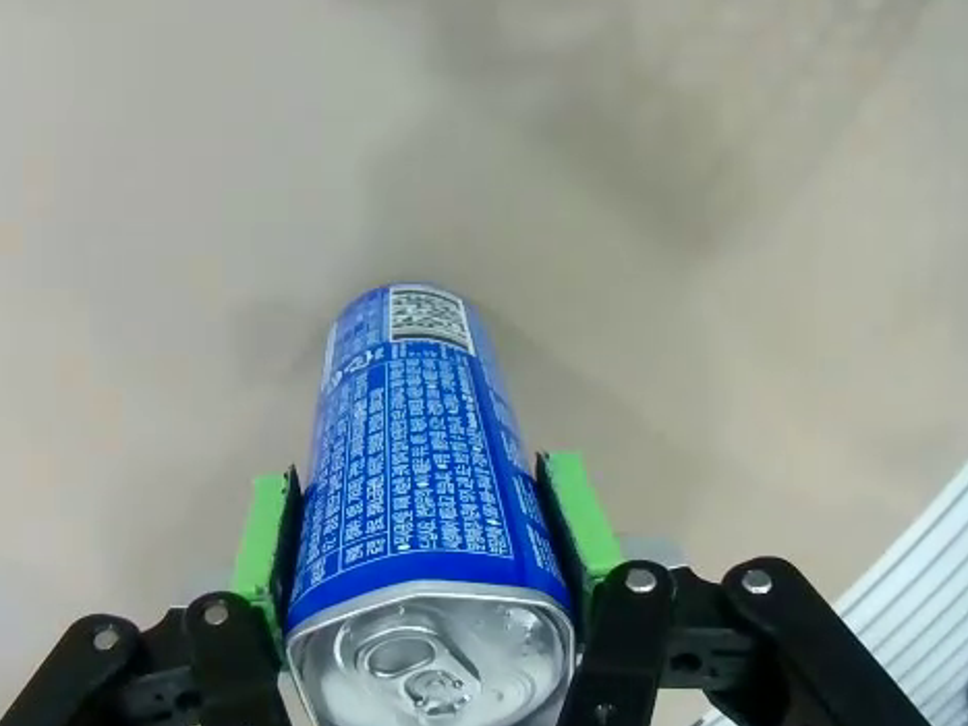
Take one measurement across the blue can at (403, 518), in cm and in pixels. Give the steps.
Physical span ~ 4.5 cm
Endpoints: (301, 518), (544, 518)
Span in the image = 544 - 301 = 243 px
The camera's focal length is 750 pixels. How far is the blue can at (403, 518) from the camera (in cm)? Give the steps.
Distance = focal length * physical span / span in the image = 750 * 4.5 / 243 = 13.9 cm
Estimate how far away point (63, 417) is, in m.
0.255
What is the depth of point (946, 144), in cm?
21.6
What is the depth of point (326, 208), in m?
0.232
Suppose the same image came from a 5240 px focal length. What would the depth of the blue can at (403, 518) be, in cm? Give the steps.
Distance = focal length * physical span / span in the image = 5240 * 4.5 / 243 = 97.0 cm
